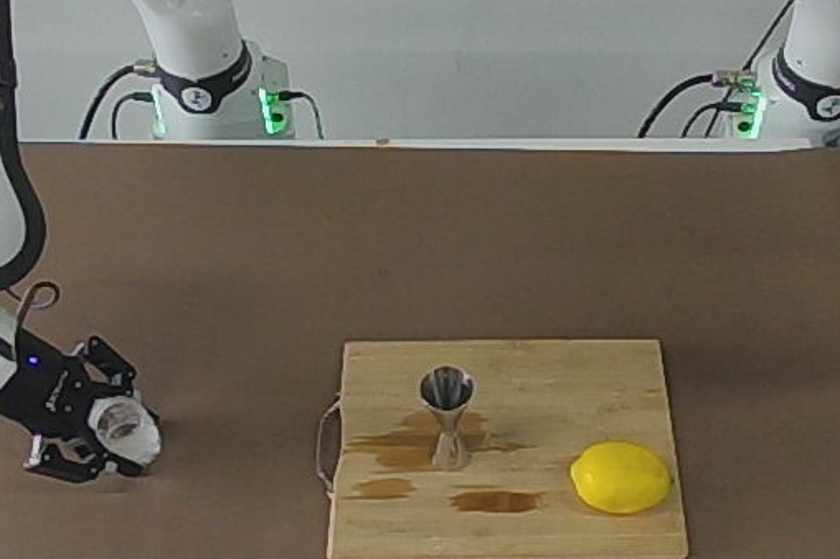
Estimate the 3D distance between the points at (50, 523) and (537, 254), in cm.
57.4
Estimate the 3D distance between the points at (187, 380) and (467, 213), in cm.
37.1
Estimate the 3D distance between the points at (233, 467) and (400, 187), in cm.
40.6
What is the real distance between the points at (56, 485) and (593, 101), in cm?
135.5
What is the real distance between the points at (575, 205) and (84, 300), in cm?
56.3
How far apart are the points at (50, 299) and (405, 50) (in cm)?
99.3
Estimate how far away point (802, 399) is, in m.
1.042
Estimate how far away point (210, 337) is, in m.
1.079
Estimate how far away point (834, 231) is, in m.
1.171
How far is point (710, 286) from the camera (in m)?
1.130
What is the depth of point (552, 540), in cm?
92.6
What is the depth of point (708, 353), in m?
1.074
